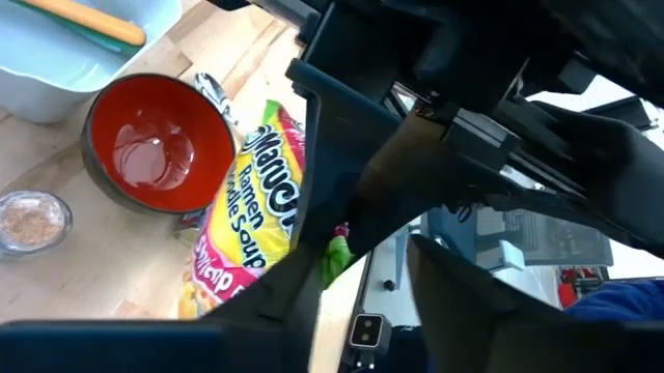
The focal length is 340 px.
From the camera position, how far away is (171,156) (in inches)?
11.53

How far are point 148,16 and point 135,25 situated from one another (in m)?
0.016

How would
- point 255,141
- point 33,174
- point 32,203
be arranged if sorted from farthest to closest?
1. point 33,174
2. point 32,203
3. point 255,141

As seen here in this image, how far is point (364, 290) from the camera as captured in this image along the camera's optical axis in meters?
0.509

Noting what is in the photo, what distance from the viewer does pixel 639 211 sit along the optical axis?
9.9 cm

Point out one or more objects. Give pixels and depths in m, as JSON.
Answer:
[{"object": "small spice jar", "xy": [30, 224], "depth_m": 0.192}, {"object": "pale tub", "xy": [62, 62], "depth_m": 0.271}]

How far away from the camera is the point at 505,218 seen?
189.1 cm

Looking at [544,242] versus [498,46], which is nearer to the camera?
[498,46]

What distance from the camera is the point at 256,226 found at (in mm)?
127

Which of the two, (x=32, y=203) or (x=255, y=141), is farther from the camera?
(x=32, y=203)

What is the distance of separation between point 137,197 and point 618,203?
26.5 cm

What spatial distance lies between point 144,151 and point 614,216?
301 mm

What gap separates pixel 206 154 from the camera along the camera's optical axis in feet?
1.004

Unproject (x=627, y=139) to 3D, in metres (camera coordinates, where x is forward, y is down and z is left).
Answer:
(0.097, -0.015, -0.086)

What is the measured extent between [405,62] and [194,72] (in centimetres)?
34.2

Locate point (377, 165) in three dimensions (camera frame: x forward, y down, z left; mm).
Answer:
(116, -8, -15)

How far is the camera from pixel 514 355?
0.053 m

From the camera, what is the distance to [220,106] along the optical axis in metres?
0.370
